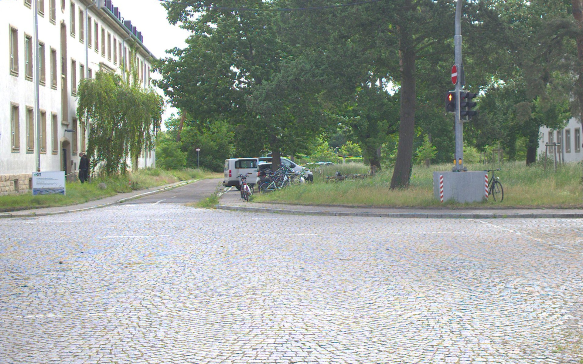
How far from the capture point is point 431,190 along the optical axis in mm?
38474

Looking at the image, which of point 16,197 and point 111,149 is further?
point 111,149

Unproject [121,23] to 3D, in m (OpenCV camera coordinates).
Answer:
(-12.25, -11.29, 76.07)

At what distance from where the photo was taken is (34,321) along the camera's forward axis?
32.5ft

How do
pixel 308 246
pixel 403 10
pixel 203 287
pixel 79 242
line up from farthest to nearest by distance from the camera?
1. pixel 403 10
2. pixel 79 242
3. pixel 308 246
4. pixel 203 287

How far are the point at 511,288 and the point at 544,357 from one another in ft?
13.5

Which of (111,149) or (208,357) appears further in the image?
(111,149)

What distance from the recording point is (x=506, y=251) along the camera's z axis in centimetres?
1724

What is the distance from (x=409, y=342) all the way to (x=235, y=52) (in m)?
41.8

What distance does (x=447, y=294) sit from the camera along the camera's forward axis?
1181 cm

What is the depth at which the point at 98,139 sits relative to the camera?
60808mm

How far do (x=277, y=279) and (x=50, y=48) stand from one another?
42849 millimetres

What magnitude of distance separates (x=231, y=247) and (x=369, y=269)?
428cm

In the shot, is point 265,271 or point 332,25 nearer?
point 265,271

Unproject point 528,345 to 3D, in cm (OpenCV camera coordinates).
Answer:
(197, 137, 858)

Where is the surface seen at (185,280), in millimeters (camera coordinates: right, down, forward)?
(-1315, 1280, 13106)

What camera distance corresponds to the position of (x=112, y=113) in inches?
2404

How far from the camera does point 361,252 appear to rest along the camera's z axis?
17063 millimetres

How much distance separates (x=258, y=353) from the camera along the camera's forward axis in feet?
26.4

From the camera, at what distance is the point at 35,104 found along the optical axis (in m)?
49.3

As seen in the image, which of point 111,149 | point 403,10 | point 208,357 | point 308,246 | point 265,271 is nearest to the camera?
point 208,357

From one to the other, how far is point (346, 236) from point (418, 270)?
20.8 feet

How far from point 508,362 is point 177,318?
335cm
